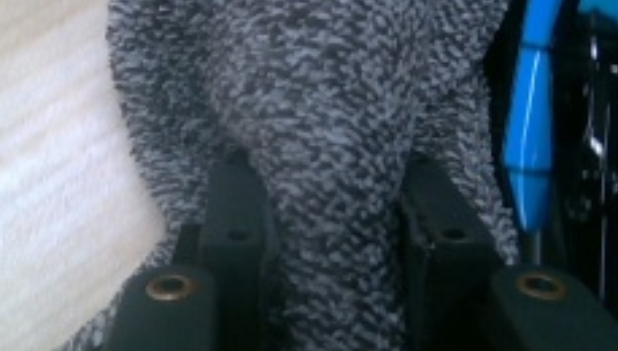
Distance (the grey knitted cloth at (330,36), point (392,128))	0.014 metres.
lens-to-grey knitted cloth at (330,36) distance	0.075 metres.
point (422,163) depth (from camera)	0.087 metres.
